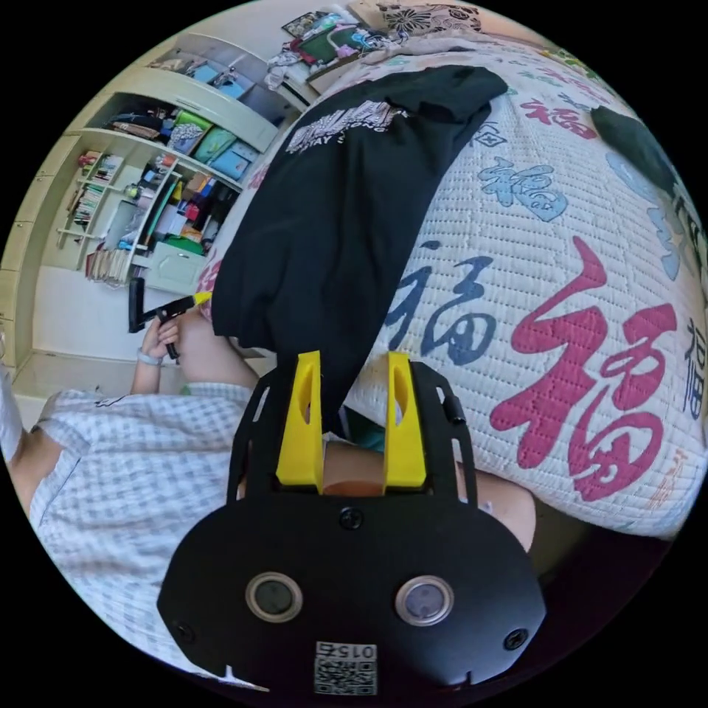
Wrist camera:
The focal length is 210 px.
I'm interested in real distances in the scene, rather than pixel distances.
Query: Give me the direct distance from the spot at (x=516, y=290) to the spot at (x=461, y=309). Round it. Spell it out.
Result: two inches
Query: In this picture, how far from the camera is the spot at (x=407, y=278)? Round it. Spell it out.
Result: seven inches
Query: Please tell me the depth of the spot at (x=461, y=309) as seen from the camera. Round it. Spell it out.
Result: six inches
